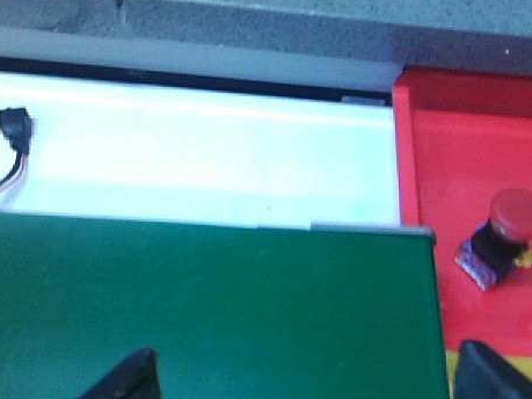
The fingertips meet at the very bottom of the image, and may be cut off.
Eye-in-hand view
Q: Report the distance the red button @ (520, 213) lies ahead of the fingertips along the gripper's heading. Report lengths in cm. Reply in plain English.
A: Counting only the direction the gripper points, the red button @ (520, 213) is ahead of the jaw tips by 24.1 cm.
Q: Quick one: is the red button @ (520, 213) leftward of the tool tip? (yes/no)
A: No.
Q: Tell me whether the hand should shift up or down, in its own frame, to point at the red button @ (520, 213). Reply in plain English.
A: In the gripper's own frame, pointing straight at the red button @ (520, 213) requires the gripper to move down.
